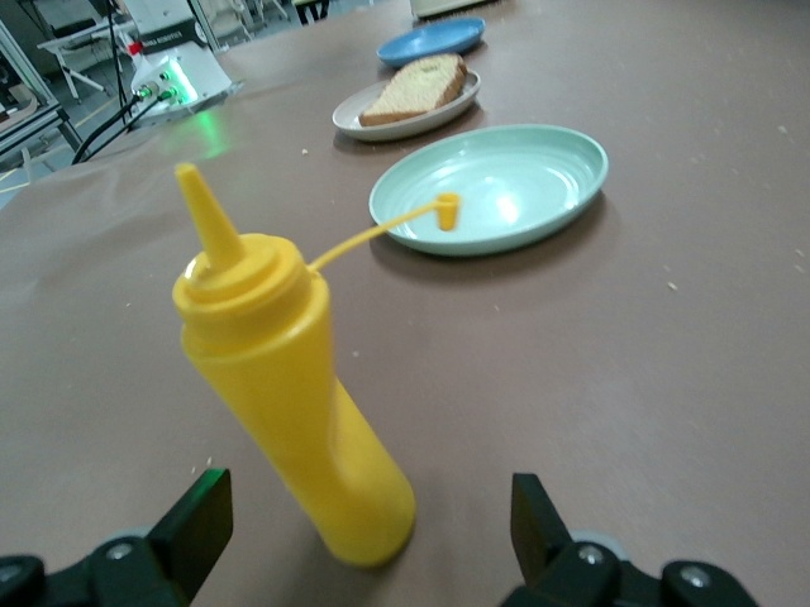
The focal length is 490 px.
> Homework: in the wrist camera image, how far above or below the gripper axis is the yellow squeeze bottle?
Up: 6.4 cm
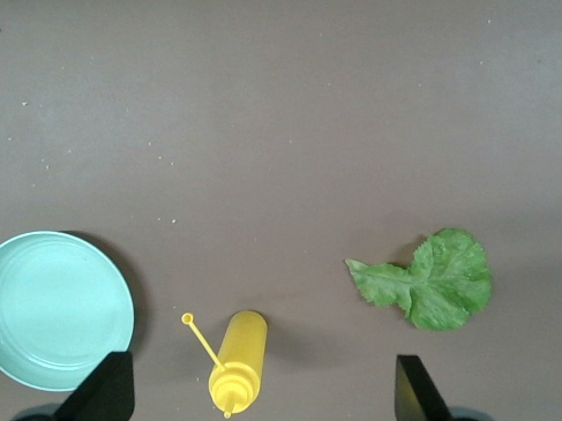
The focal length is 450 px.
> Homework: in the wrist camera image, how far above or below the gripper axis is the yellow squeeze bottle?
Down: 12.6 cm
